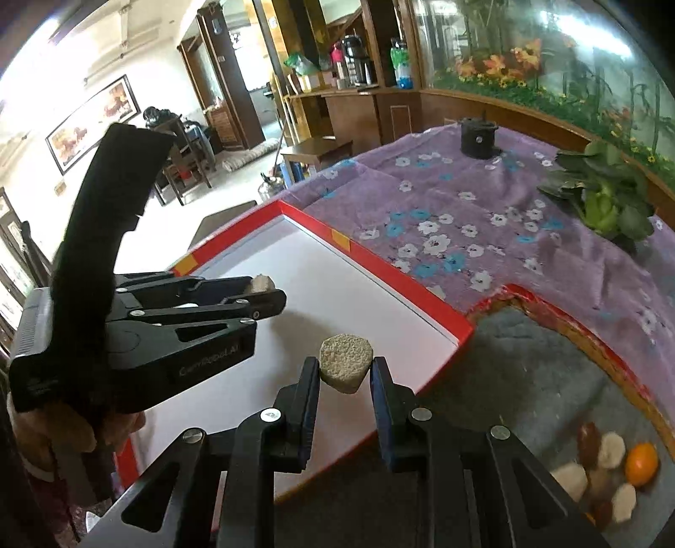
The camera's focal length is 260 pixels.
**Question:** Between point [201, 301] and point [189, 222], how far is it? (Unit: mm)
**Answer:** About 2428 mm

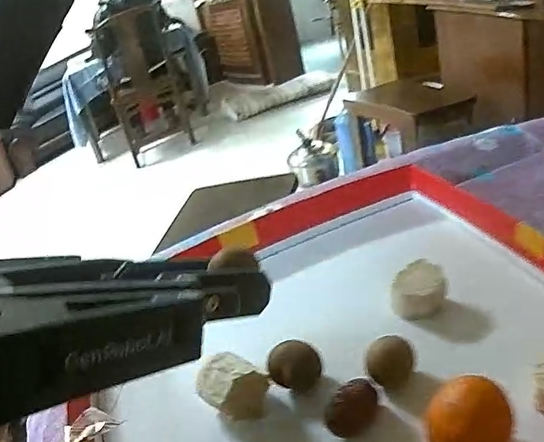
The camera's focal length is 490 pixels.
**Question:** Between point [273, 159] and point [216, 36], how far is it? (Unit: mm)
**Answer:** About 2462 mm

